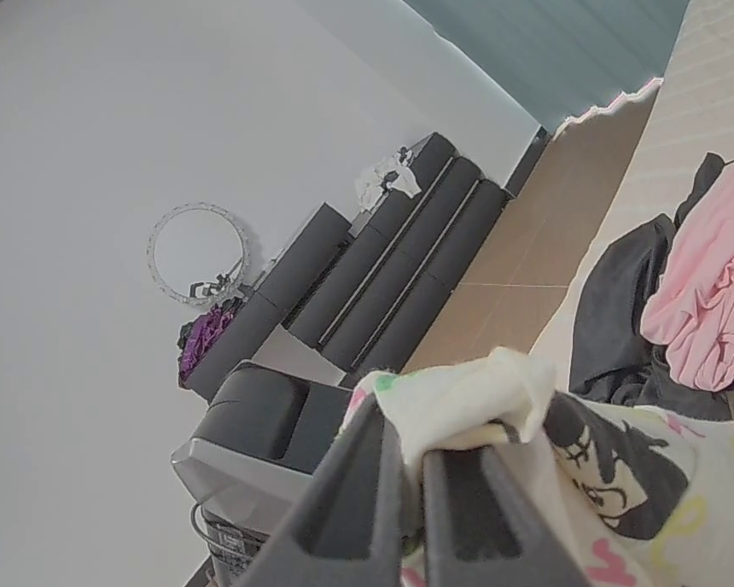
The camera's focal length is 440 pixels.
Q1. Distance of the surface at x=444, y=265 from the lens (metres)? Answer in JSON.
A1. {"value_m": 2.08}

Q2. How far is the surface at x=153, y=42 to the surface at x=599, y=32 (metres)? Answer in JSON.
A2. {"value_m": 2.24}

Q3. What depth would a depth sensor at the camera report for the surface at x=323, y=147 (metres)? Answer in JSON.
A3. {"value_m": 2.25}

